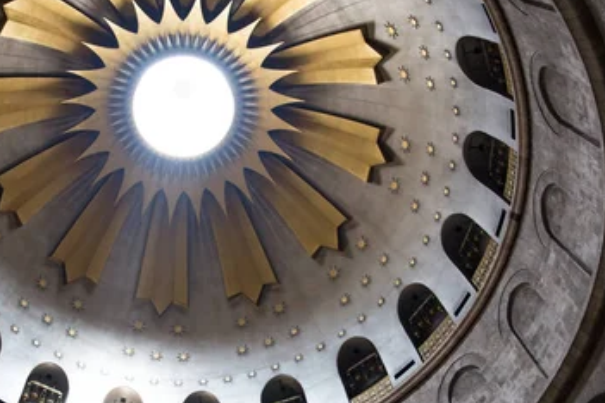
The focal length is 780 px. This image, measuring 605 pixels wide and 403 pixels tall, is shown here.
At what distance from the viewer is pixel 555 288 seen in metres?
15.8

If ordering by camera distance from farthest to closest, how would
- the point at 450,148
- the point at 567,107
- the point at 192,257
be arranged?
1. the point at 192,257
2. the point at 450,148
3. the point at 567,107

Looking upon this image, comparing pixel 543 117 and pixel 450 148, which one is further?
pixel 450 148

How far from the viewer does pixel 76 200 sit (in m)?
22.8

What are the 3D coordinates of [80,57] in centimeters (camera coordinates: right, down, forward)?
(-613, -398, 2145)

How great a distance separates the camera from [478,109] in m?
18.7

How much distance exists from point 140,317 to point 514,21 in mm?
13256

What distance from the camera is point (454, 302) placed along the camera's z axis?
19.1 metres

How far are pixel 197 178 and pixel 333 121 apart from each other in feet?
15.3

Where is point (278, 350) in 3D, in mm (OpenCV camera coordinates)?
(-680, 4236, 22127)

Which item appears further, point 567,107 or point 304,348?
point 304,348

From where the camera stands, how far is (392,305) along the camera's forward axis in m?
20.9

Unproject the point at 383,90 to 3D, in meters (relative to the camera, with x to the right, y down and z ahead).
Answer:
(2.11, -2.92, 21.38)

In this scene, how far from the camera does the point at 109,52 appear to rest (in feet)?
71.4

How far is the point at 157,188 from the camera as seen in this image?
24.0 m

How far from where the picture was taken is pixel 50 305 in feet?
69.7

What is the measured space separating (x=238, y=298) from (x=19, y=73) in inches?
350

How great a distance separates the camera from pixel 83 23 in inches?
814

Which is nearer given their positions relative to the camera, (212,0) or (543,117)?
(543,117)

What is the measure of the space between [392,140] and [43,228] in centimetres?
1010

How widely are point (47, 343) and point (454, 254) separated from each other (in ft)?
35.9

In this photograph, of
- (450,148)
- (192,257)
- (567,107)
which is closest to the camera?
(567,107)

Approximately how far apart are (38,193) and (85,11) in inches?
208
